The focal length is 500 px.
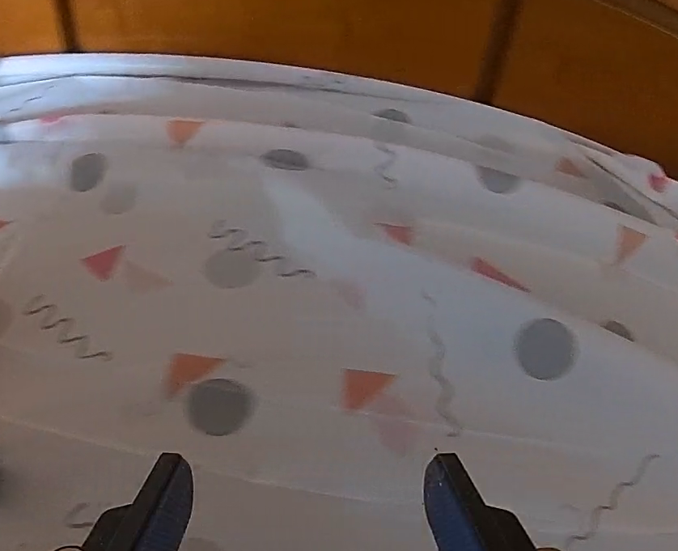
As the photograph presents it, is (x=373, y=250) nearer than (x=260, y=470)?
No

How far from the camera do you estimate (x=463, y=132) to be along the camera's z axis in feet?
1.260

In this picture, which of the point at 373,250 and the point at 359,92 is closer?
the point at 373,250

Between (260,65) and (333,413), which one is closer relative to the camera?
(333,413)

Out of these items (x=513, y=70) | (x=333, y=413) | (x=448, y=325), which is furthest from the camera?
(x=513, y=70)

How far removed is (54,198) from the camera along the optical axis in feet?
0.985

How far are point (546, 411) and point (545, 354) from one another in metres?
0.028

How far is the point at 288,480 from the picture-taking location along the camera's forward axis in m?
0.200

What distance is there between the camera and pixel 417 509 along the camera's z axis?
0.196m

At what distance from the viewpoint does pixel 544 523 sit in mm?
193

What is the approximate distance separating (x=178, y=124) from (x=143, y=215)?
0.214ft

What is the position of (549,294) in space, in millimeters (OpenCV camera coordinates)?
(129, 9, 286)

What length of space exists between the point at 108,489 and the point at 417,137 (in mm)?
310

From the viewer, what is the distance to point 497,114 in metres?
0.387

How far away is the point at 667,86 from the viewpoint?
0.335 m

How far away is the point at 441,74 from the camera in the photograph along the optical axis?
38.5 centimetres

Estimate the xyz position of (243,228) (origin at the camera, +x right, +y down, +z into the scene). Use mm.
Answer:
(-57, -29, 297)

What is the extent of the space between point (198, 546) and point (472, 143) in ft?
1.095

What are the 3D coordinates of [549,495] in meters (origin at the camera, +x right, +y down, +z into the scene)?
(0.101, 0.100, 0.203)

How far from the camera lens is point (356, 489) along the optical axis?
0.200 metres

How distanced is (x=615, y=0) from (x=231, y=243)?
0.343m

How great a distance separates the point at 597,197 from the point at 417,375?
9.09 inches

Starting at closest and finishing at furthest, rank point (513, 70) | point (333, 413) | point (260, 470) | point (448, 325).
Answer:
point (260, 470) → point (333, 413) → point (448, 325) → point (513, 70)
